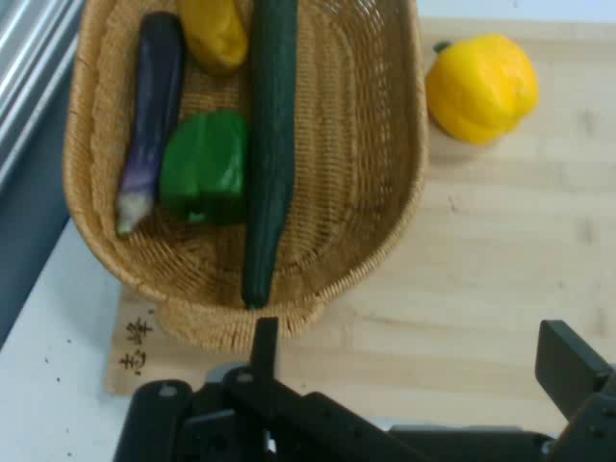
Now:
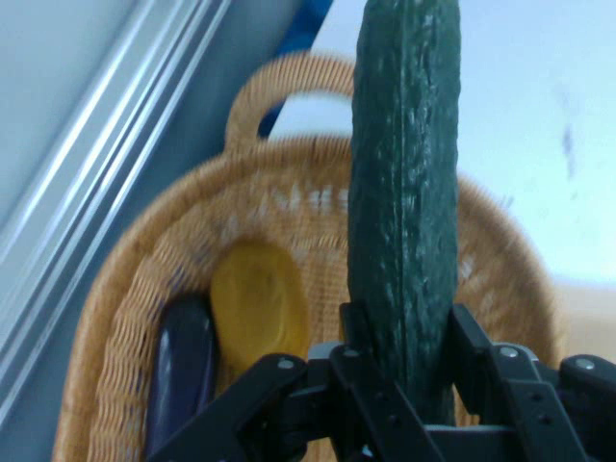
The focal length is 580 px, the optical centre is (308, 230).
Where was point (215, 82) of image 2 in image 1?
out of view
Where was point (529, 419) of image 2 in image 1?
on the gripper
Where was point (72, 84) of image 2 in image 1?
out of view
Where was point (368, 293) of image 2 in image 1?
out of view
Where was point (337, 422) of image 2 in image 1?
out of view
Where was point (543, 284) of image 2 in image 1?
out of view
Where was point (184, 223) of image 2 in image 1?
out of view
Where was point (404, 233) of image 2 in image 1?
out of view
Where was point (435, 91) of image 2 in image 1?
out of view
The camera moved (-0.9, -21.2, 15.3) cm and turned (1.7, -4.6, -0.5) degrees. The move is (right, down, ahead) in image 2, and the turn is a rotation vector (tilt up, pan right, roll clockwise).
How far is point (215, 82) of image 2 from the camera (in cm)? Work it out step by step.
Same point in image 1: out of view, so can't triangulate
Estimated depth ≈ 66.1 cm
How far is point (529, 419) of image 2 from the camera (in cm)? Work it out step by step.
Same point in image 1: it moves with the camera, so can't triangulate
Estimated depth ≈ 10.1 cm
